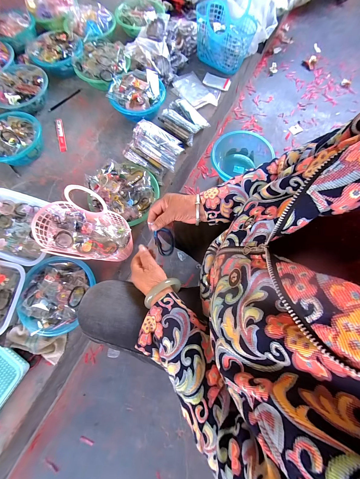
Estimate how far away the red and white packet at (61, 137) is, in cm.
82.0
